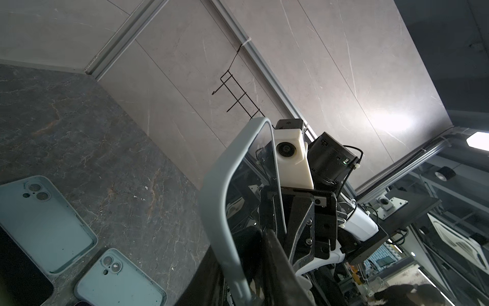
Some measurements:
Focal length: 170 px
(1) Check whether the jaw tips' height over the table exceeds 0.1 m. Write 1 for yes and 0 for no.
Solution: 1
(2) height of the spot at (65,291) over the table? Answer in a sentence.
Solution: Measured up from the table, the spot at (65,291) is at 0.000 m.
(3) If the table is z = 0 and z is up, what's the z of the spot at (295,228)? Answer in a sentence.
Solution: Relative to the table, the height of the spot at (295,228) is 0.325 m.
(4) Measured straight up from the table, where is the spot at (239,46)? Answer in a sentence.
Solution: The spot at (239,46) is 0.444 m above the table.
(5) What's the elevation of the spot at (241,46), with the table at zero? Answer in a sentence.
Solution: Measured up from the table, the spot at (241,46) is at 0.450 m.
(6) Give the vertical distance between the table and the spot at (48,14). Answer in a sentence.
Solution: Relative to the table, the height of the spot at (48,14) is 0.124 m.
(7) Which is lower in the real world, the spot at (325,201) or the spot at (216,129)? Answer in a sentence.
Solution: Of the spot at (325,201) and the spot at (216,129), the spot at (216,129) is lower.
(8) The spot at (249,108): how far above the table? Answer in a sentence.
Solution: Relative to the table, the height of the spot at (249,108) is 0.346 m.
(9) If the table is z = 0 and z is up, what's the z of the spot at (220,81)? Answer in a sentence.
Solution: Relative to the table, the height of the spot at (220,81) is 0.322 m.
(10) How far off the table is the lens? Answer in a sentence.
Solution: The lens's height over the table is 0.361 m.
